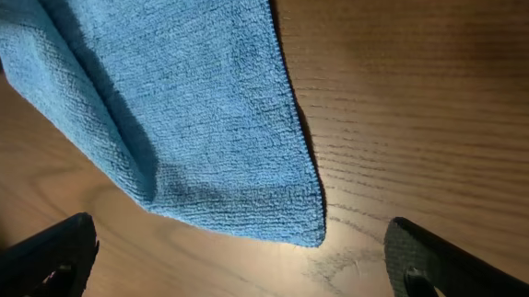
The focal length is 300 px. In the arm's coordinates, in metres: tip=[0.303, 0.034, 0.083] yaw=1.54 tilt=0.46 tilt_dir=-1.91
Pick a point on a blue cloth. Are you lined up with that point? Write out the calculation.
Blue cloth: pixel (136, 47)
Where the gripper would land: (306, 148)
Offset right in the image ~ -0.127 m
Offset up in the image ~ 0.056 m
Image right, in the arm's axes = (cos(yaw), sin(yaw)) = (cos(1.54), sin(1.54)) = (0.031, 1.000)
Image up, in the arm's axes = (-sin(yaw), cos(yaw)) = (-1.000, 0.031)
Move = offset right * image right + offset up * image up = -0.127 * (0.031, 1.000) + 0.056 * (-1.000, 0.031) = (-0.060, -0.125) m
Target = tip + move = (0.303, 0.034) + (-0.060, -0.125) = (0.243, -0.091) m
Distance to move = sqrt((-0.060)**2 + (-0.125)**2) = 0.139 m
Lined up (within 0.02 m)? 0.139 >= 0.02, so no
